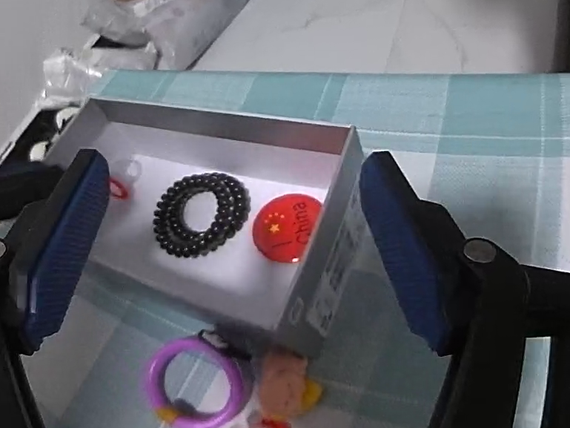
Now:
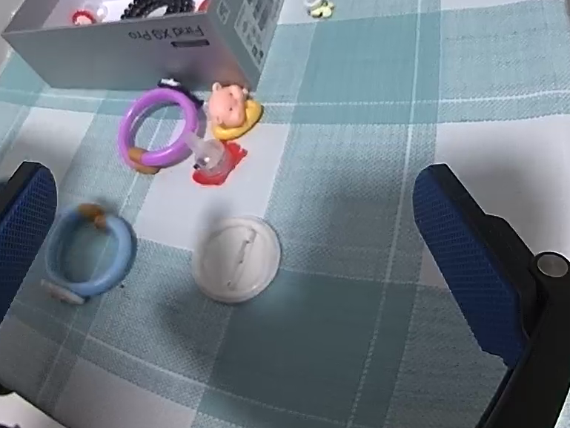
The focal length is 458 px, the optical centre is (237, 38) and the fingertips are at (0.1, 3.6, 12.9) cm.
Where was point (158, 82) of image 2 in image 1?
[200, 331]
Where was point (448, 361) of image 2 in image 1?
out of view
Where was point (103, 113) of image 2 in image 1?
[128, 324]
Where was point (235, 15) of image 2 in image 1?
[309, 302]
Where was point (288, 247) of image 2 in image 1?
out of view
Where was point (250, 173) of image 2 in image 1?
out of view
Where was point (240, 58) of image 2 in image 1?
[306, 339]
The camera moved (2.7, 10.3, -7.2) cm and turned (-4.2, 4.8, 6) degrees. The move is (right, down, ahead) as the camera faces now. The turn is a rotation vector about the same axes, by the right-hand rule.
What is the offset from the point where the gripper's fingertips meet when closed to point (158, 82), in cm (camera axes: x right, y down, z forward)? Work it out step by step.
Match in image 1: (200, 331)
Lens distortion: too large to triangulate
Estimated depth ≈ 28.1 cm
Right of the camera = (x − centre x) × depth / focal length = (158 − 237) × 28.1 / 458 = -4.8 cm
Down from the camera = (y − centre y) × depth / focal length = (82 − 38) × 28.1 / 458 = 2.7 cm
Offset = (right, down, depth) − fingertips = (-4.8, 2.7, 28.1) − (0.1, 3.6, 12.9) = (-4.9, -0.9, 15.2) cm
Between the fingers? no
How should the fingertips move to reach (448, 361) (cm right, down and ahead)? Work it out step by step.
Match in image 1: out of view, so can't triangulate
Estimated depth ≈ 12.2 cm
Right of the camera ≈ 7.6 cm
Down from the camera ≈ 11.7 cm
Offset = (right, down, depth) − fingertips = (7.6, 11.7, 12.2) − (0.1, 3.6, 12.9) = (7.5, 8.1, -0.7) cm
Between the fingers? no
